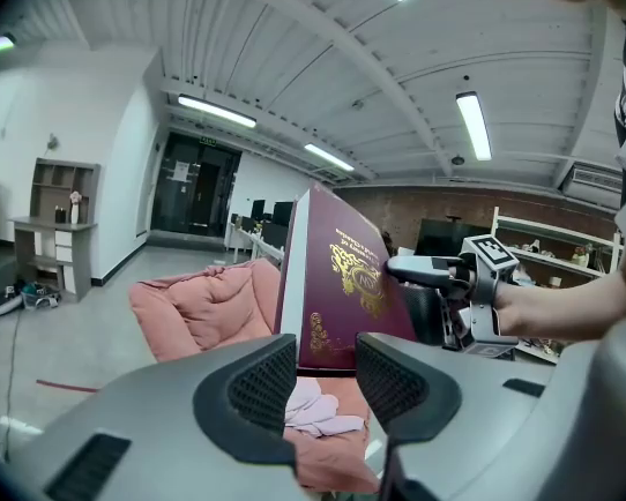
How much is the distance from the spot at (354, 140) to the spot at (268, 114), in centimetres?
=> approx 171.4 centimetres
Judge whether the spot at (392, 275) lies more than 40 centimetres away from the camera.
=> No
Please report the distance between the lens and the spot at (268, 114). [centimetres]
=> 266.4 centimetres, roughly.
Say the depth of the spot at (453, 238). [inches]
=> The spot at (453, 238) sits about 100.5 inches away.
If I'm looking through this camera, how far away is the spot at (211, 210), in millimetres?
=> 4234 millimetres or so.
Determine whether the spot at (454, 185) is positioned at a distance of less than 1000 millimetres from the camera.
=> No
